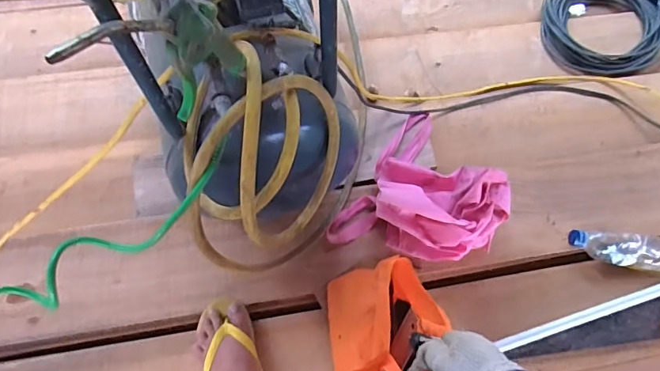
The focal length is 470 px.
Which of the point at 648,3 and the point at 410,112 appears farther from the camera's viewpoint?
the point at 648,3

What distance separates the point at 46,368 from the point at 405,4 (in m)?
1.089

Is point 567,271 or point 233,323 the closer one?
point 233,323

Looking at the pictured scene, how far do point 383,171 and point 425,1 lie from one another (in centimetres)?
52.8

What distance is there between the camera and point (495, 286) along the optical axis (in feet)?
2.957

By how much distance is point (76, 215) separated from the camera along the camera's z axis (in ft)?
3.030

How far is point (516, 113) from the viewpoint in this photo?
1.041m

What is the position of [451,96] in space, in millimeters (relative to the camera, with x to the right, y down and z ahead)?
(273, -201, 1047)

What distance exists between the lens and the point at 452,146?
1002 millimetres

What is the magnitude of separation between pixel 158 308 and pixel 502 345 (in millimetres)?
630

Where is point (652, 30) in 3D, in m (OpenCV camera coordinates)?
(0.793, -0.381, 1.132)

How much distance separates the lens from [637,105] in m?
1.059

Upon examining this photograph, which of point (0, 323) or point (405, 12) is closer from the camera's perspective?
point (0, 323)

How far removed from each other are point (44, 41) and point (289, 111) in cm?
89.3

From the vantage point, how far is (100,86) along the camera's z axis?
1070 mm

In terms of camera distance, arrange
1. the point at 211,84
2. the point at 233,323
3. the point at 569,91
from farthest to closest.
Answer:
the point at 569,91, the point at 233,323, the point at 211,84

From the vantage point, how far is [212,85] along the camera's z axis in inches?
21.17

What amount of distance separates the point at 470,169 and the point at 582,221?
0.275 meters

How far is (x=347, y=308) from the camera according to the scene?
78.1 cm

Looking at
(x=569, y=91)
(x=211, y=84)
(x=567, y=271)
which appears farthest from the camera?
(x=569, y=91)

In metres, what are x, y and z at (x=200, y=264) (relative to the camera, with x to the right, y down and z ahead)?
(-0.238, 0.146, 0.879)

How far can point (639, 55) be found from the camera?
111.7cm

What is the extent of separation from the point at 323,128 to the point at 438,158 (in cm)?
41.7
